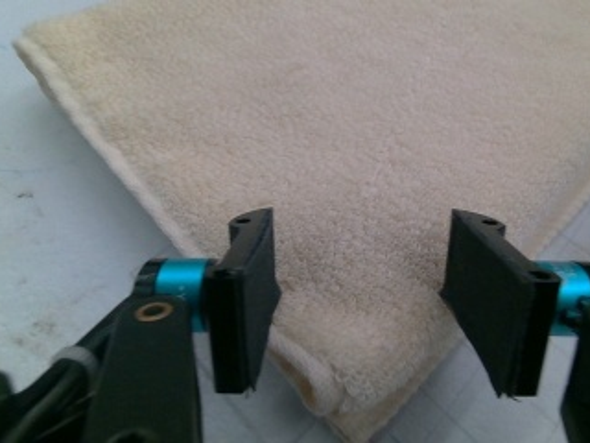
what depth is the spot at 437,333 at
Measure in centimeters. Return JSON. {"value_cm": 9}
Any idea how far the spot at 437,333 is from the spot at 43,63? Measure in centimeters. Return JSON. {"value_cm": 16}
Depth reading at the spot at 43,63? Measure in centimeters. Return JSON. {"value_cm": 15}
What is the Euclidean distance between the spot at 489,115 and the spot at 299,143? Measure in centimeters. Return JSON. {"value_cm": 7}
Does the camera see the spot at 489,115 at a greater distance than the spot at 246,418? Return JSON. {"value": true}
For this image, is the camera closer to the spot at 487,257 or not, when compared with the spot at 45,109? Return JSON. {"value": true}
